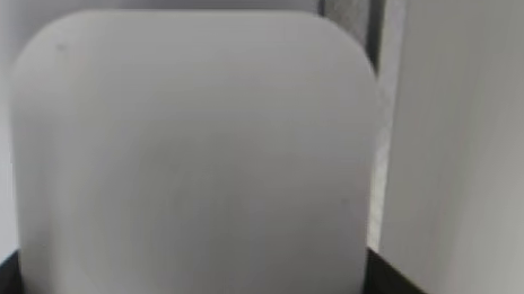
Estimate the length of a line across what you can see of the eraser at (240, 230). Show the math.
True span ≈ 6.0 cm
Endpoints: (19, 230), (366, 230)
Span in the image = 366 − 19 = 347 px
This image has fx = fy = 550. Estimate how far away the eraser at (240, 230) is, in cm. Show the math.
Depth = focal length × true span / span in the image = 550 × 6.0 / 347 = 9.5 cm
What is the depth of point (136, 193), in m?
0.09
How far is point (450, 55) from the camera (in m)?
0.13
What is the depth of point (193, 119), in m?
0.09
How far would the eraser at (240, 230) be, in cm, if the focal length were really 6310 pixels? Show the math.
Depth = focal length × true span / span in the image = 6310 × 6.0 / 347 = 109.1 cm
